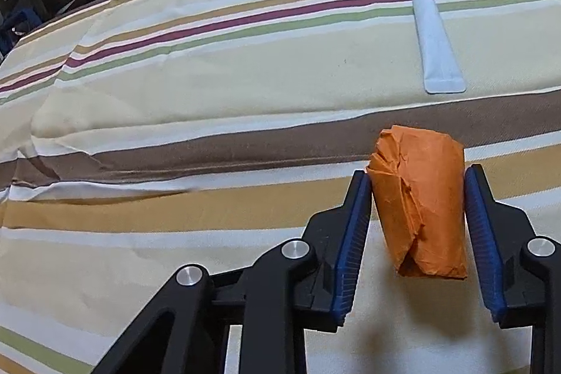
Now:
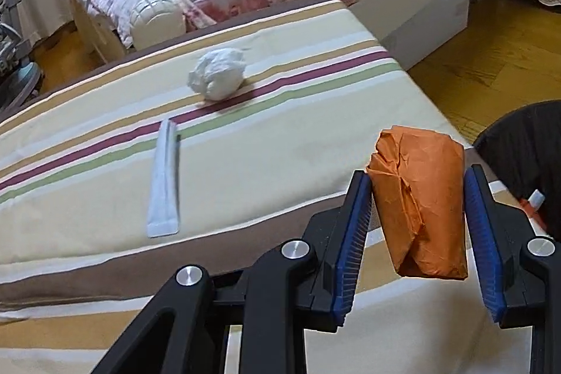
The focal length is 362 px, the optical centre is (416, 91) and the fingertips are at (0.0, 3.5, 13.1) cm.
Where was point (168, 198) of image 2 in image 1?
[447, 58]
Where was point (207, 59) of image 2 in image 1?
out of view
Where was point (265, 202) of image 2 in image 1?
[556, 74]
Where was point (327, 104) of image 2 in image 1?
out of view
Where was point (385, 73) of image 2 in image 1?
out of view
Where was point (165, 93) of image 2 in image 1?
out of view
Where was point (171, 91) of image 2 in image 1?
out of view
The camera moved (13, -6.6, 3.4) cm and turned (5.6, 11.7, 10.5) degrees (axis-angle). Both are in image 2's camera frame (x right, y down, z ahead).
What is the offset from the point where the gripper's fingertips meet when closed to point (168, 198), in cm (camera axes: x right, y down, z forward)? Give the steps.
Match in image 1: (447, 58)
Lens distortion: too large to triangulate
Depth ≈ 18.2 cm
Right of the camera ≈ -15.8 cm
Down from the camera ≈ 6.8 cm
Offset = (right, down, depth) − fingertips = (-15.8, 6.8, 18.2) − (0.0, 3.5, 13.1) = (-15.8, 3.3, 5.1) cm
Is that point where the fingertips would close? no
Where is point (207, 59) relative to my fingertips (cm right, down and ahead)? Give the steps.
Match in image 1: out of view, so can't triangulate
Depth ≈ 24.6 cm
Right of the camera ≈ -16.2 cm
Down from the camera ≈ -2.5 cm
Offset = (right, down, depth) − fingertips = (-16.2, -2.5, 24.6) − (0.0, 3.5, 13.1) = (-16.2, -6.0, 11.5) cm
Is that point where the fingertips would close? no
